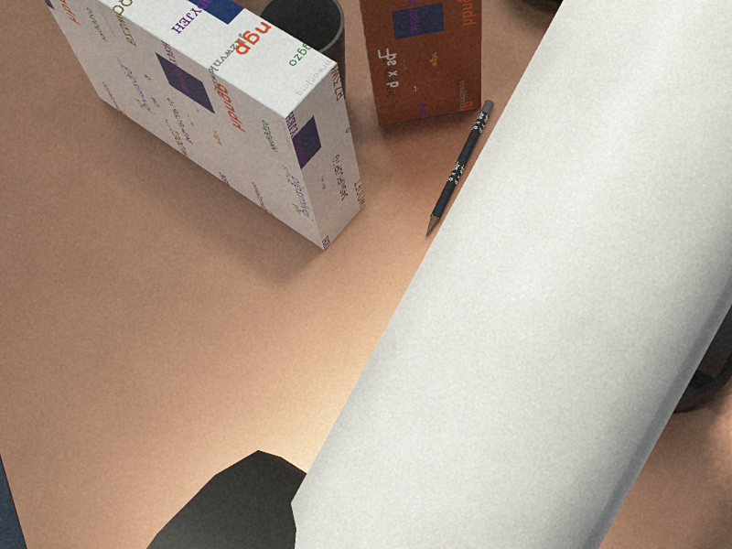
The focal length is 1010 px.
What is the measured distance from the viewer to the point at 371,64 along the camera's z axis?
2.735 feet

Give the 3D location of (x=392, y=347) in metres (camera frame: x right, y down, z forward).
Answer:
(0.007, 0.019, 0.264)

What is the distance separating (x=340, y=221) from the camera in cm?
85.9

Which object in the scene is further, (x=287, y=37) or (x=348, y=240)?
(x=348, y=240)

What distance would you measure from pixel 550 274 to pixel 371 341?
1.925 ft

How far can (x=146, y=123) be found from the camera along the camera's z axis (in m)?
0.920

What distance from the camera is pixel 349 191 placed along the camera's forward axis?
83.9 centimetres

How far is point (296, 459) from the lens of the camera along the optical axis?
78.8 cm

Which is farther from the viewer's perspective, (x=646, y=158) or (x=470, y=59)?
(x=470, y=59)

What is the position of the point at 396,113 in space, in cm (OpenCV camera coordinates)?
(2.7, -14.3, 90.1)

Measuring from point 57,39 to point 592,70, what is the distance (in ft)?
2.787

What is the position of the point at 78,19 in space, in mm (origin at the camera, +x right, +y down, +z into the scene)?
(-233, -206, 817)

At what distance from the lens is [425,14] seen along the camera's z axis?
0.788 metres

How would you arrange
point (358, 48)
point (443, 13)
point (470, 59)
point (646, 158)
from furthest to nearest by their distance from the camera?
point (358, 48) → point (470, 59) → point (443, 13) → point (646, 158)

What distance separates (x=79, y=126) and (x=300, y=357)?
12.71 inches

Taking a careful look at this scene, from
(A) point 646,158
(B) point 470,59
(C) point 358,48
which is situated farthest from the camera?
(C) point 358,48

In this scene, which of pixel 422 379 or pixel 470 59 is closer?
pixel 422 379

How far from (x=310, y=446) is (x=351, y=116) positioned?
31.0 cm

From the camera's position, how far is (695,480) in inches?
29.57

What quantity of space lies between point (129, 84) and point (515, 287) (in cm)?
68.4

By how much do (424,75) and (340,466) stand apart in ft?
2.099

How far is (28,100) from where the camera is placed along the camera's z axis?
3.174 ft

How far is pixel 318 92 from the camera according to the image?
705 mm
